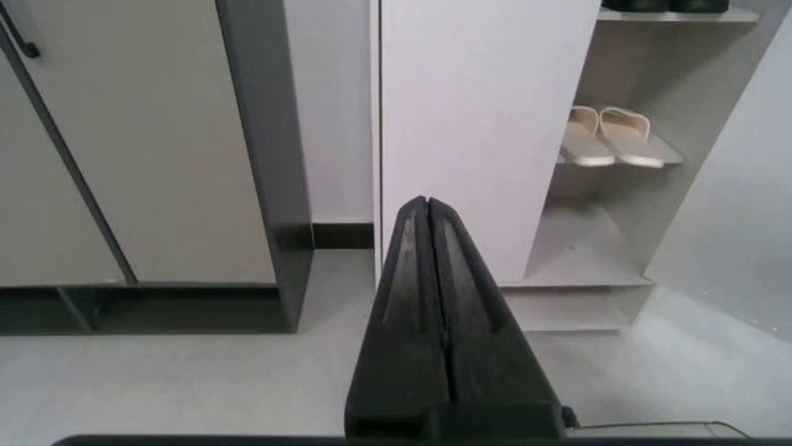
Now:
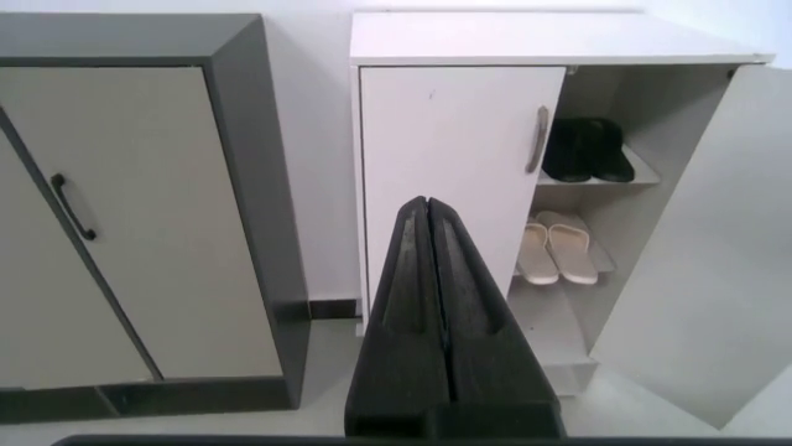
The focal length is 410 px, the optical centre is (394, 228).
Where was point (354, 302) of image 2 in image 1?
[363, 228]
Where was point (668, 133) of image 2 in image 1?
out of view
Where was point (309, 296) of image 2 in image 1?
[314, 219]
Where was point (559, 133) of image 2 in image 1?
out of view
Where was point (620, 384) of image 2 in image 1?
[675, 323]
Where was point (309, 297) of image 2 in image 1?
[313, 221]
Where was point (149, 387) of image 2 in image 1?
[122, 295]
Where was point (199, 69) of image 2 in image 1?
out of view
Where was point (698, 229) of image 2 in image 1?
out of view
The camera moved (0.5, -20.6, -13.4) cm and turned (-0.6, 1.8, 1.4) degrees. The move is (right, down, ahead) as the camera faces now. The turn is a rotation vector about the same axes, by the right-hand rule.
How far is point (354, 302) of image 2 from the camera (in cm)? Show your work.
Same point in image 1: (363, 228)
Lens distortion: small
Without the rotation = (363, 228) rotated by (0.6, -1.8, -1.4) degrees = (350, 225)
Parallax in y = 225 − 302 = -77 px
Pixels from centre = 225 − 228 = -3 px
Depth = (focal length × move down − pixels from centre × move ahead) / parallax = (410 × (-20.6) − (-3) × (-13.4)) / (-77) = (-8446 − 40.2) / (-77) = -8486.2 / (-77) = 110.2 cm
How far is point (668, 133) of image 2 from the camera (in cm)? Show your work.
Same point in image 1: out of view, so can't triangulate
Depth ≈ 62.7 cm
